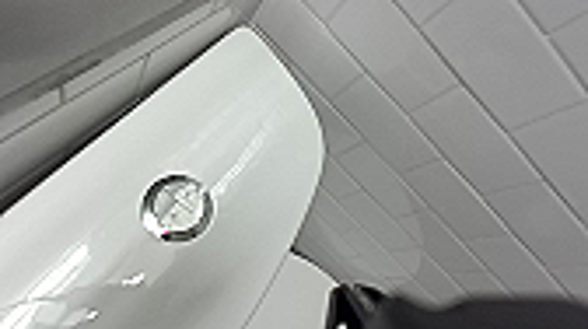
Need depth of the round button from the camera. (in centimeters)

around 26.7 cm

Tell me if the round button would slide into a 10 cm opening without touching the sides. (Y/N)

Y

